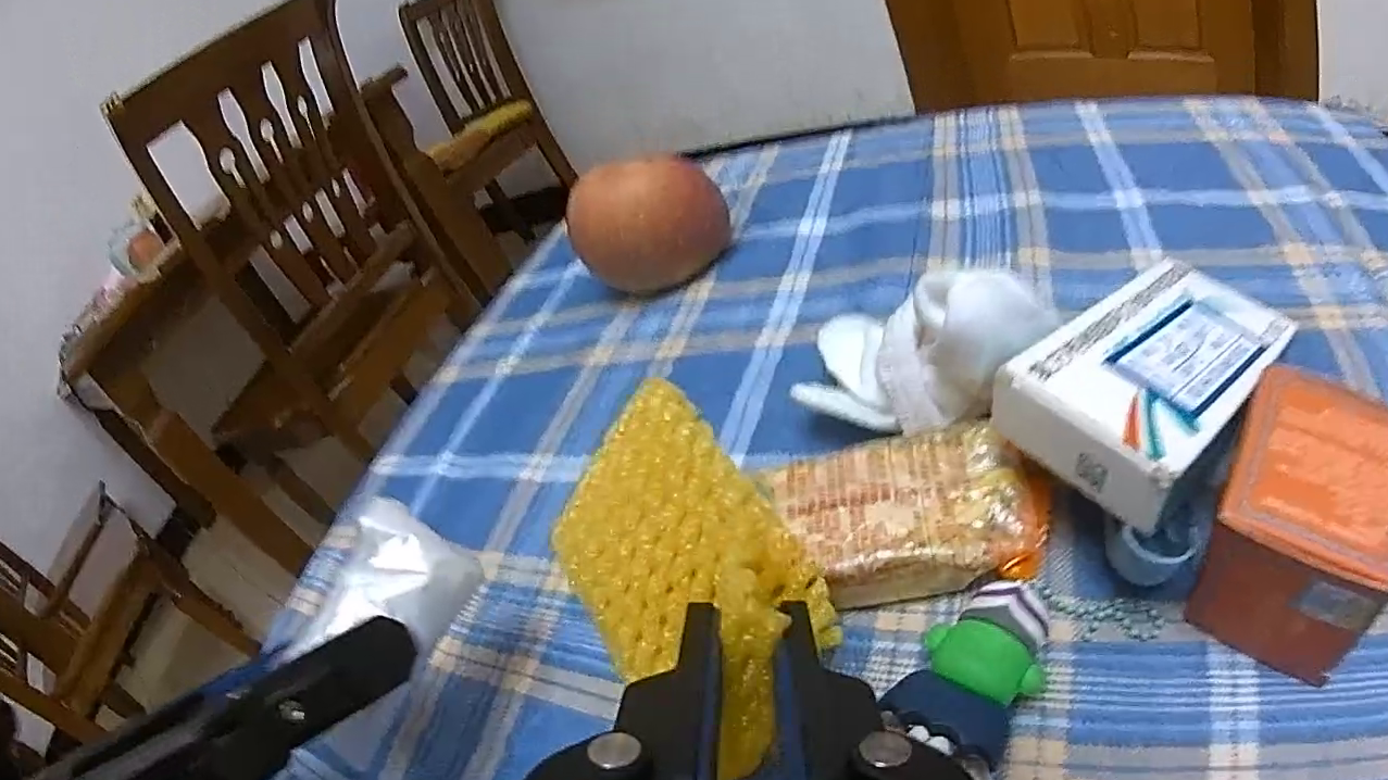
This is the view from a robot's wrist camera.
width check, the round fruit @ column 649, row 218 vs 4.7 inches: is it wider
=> No.
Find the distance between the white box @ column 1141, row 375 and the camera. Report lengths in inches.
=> 5.2 inches.
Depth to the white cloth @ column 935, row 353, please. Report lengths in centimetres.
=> 16.8 centimetres.
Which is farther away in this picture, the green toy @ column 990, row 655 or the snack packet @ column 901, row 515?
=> The snack packet.
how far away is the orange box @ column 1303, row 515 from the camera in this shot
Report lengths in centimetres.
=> 9.4 centimetres.
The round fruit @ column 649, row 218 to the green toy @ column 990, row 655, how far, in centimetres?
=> 23.6 centimetres.
